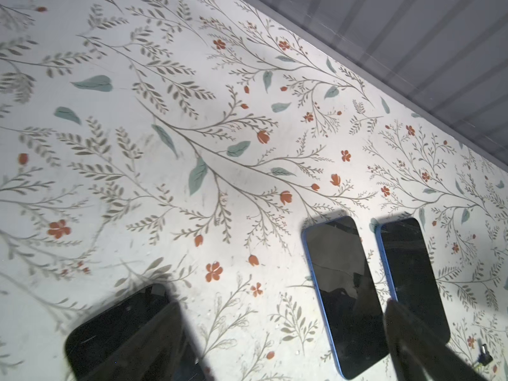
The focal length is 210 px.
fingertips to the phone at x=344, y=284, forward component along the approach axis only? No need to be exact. 10 cm forward.
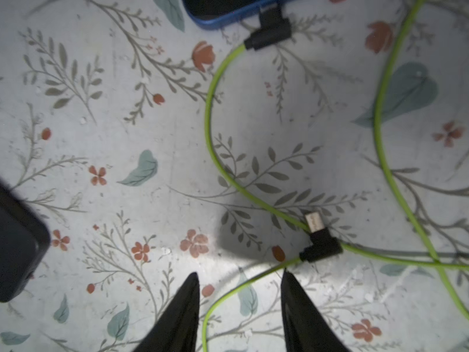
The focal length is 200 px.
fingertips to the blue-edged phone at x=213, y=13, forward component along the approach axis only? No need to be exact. 4 cm forward.
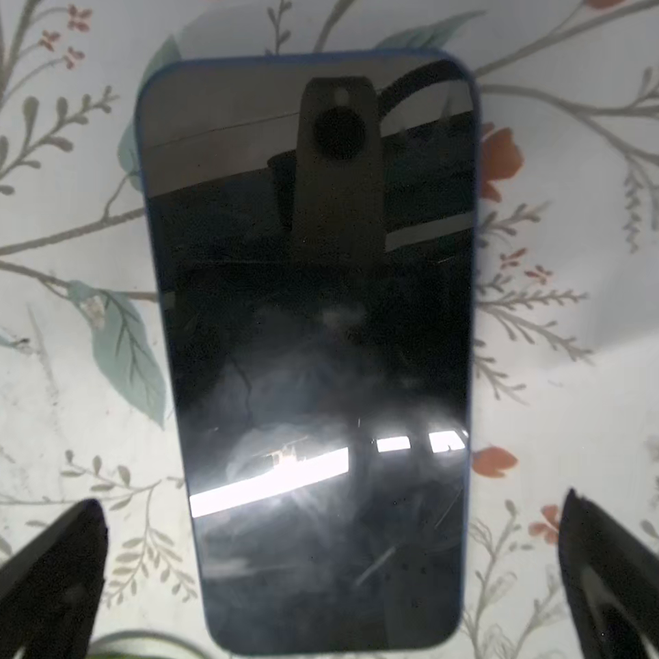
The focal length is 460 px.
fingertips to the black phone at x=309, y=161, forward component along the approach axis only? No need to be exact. 4 cm forward.
